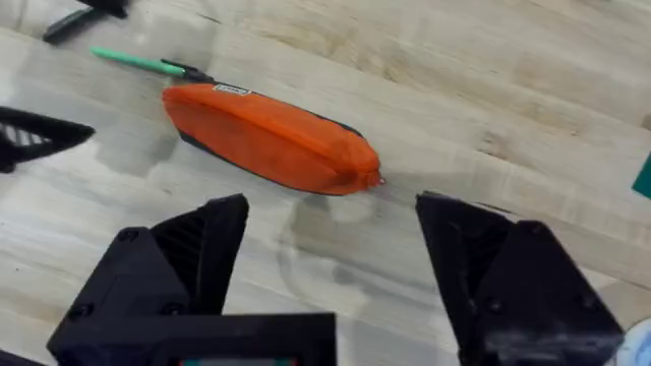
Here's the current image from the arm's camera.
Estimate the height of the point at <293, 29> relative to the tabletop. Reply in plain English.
The point at <293, 29> is 0.000 meters above the tabletop.

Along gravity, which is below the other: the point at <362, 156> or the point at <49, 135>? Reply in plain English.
The one that's lower is the point at <362, 156>.

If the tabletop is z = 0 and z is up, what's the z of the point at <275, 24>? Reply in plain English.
Measured up from the tabletop, the point at <275, 24> is at 0.000 meters.

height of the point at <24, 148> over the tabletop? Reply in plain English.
Relative to the tabletop, the height of the point at <24, 148> is 0.150 meters.

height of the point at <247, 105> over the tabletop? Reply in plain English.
Relative to the tabletop, the height of the point at <247, 105> is 0.088 meters.

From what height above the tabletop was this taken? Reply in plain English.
The camera is 0.442 meters above the tabletop.

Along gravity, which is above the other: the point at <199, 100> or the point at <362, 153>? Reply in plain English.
Of the point at <199, 100> and the point at <362, 153>, the point at <199, 100> is higher.

